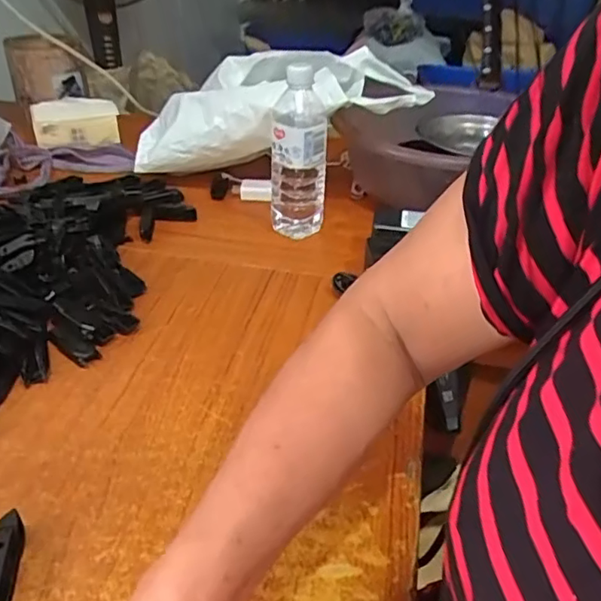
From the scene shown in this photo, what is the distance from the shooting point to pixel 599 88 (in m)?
0.215

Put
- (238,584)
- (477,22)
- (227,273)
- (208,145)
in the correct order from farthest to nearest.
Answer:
(477,22), (208,145), (227,273), (238,584)

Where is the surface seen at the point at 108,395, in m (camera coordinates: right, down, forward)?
(-0.170, 0.084, 0.503)

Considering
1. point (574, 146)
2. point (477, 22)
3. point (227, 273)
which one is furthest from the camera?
point (477, 22)

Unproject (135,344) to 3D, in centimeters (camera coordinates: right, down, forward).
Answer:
(-16.2, 4.3, 55.8)

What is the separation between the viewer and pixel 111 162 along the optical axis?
0.914 meters

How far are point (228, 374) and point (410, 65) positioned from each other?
1804 mm

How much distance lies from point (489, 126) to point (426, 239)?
689 mm

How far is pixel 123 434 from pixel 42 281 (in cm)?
21.1

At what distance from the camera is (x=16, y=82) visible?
100.4 centimetres

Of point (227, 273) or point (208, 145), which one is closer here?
point (227, 273)

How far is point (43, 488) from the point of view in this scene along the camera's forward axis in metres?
0.427

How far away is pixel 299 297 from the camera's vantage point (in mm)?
635

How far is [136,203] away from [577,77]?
0.638m

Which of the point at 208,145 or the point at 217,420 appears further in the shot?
the point at 208,145

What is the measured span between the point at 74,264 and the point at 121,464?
0.947 ft

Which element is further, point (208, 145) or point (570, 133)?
point (208, 145)

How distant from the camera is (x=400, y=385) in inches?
13.56

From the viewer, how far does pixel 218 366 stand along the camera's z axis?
541 millimetres

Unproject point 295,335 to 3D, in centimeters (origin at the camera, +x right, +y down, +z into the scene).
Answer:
(-0.5, 3.6, 58.6)

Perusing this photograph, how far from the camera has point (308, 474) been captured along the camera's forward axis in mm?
302

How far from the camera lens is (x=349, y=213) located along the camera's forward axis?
2.701ft

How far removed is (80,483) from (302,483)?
0.217 metres
